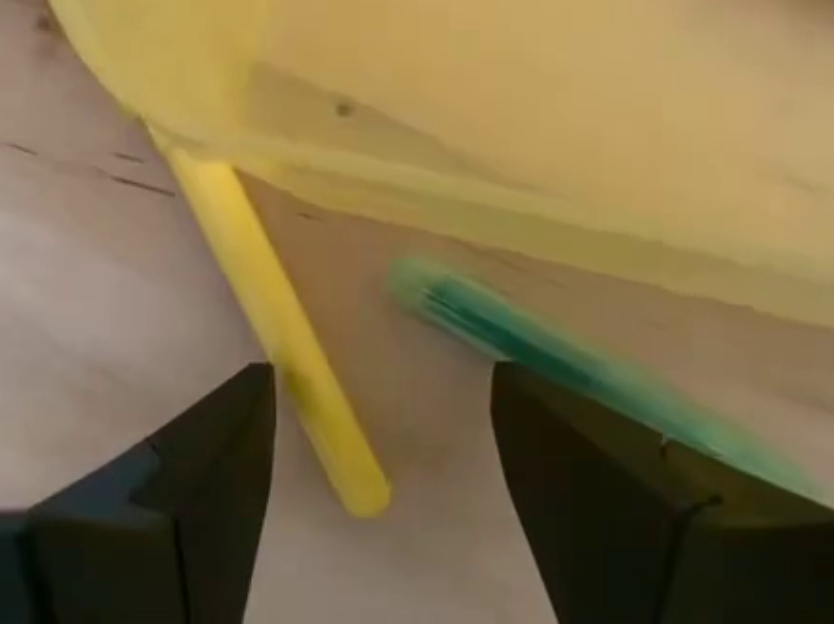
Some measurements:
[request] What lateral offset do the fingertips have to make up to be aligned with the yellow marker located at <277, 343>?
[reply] 0.021 meters to the left.
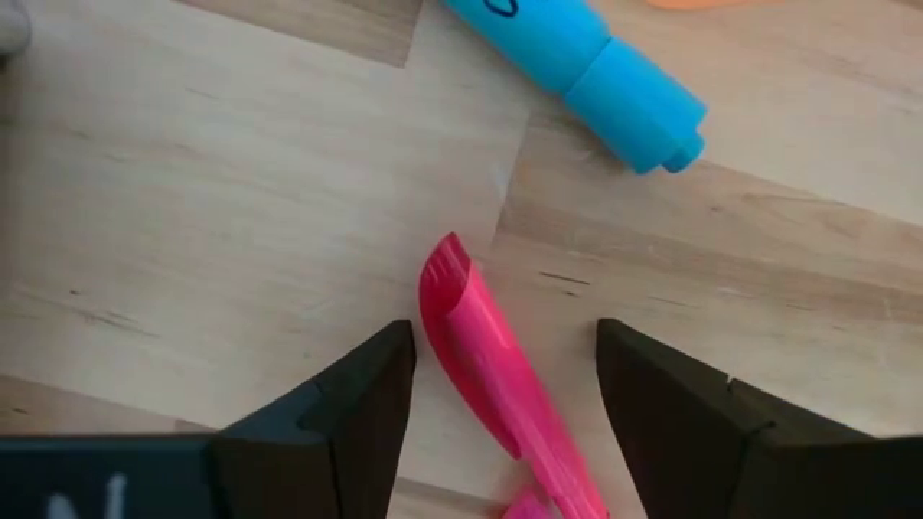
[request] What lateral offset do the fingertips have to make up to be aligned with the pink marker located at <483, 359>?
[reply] 0.006 meters to the left.
